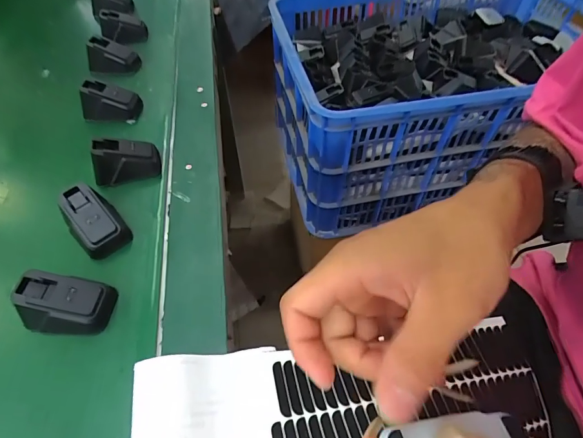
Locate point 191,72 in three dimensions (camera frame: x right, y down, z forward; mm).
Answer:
(-137, -199, 490)

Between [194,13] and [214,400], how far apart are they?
612 mm

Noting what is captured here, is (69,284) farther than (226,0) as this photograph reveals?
No

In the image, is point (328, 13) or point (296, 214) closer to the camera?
point (328, 13)

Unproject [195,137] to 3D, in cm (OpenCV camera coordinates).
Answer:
(-11.5, -9.6, 42.7)

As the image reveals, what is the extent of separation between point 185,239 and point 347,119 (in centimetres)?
27.9

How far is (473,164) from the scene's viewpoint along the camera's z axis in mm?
660

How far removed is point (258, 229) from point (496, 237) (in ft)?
3.52

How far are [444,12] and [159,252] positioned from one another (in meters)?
0.76

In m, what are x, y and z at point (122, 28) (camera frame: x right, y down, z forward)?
(-0.267, -0.299, 0.564)

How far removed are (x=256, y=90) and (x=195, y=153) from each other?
41.24 inches

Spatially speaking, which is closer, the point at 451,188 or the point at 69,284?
the point at 69,284

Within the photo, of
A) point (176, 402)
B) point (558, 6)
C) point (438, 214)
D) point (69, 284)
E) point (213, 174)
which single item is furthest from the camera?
point (558, 6)

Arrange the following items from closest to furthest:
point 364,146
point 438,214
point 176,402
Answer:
point 438,214, point 176,402, point 364,146

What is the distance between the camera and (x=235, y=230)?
4.019 feet

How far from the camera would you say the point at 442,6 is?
0.76 metres

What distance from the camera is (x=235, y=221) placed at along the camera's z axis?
4.047ft

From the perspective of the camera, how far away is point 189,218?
0.36 metres

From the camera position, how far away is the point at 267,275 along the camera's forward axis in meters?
0.99

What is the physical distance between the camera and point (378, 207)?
0.70m

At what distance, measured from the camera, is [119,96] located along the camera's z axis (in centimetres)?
44.4

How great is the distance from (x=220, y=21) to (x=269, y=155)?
0.68 m

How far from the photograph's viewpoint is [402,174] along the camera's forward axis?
64.4 cm
